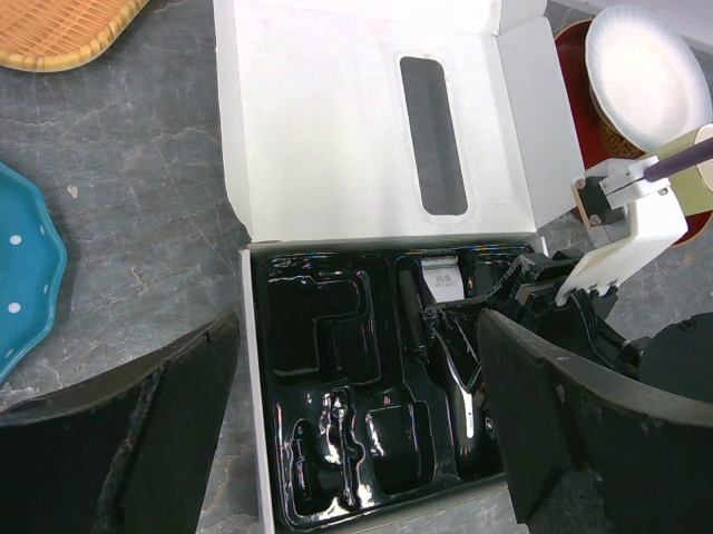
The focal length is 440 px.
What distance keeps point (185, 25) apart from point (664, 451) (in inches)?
18.00

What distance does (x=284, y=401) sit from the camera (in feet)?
1.007

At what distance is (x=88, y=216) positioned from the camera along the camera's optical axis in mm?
335

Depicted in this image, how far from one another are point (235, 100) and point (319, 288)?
6.02 inches

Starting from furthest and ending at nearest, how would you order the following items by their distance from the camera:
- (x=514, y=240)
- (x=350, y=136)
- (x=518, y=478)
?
(x=514, y=240), (x=350, y=136), (x=518, y=478)

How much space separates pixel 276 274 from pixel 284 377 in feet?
0.248

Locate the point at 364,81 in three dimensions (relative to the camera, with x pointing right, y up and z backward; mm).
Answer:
(2, 160, -372)

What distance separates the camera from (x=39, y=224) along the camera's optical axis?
1.009 feet

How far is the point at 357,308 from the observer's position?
1.157 ft

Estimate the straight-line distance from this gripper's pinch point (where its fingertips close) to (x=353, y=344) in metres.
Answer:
0.202

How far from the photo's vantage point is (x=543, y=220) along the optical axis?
15.63 inches

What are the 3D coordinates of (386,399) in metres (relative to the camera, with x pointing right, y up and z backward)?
(0.018, -0.102, -0.338)

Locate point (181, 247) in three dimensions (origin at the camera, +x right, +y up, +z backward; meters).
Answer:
(-0.147, 0.017, -0.353)

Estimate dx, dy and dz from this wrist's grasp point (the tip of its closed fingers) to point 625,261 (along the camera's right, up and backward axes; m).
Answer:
(0.137, 0.022, -0.073)

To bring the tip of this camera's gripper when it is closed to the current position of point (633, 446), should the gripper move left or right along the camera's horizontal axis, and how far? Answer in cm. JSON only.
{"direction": "right", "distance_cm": 4.2}

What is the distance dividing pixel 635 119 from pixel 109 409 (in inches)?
25.81

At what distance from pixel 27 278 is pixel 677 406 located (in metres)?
0.371

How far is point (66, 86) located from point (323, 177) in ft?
0.724

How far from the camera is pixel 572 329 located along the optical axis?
0.230m

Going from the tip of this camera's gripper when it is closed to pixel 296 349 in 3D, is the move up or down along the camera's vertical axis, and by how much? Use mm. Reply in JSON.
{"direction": "down", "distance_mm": 42}

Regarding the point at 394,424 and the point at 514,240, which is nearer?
the point at 394,424

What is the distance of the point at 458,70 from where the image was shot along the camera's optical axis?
410 millimetres

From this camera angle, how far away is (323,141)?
0.347 m

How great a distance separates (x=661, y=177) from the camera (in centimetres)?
18.5

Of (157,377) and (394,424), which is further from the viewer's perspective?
(394,424)

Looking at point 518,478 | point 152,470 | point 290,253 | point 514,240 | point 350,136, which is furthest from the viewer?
point 514,240

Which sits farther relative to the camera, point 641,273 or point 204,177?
point 641,273
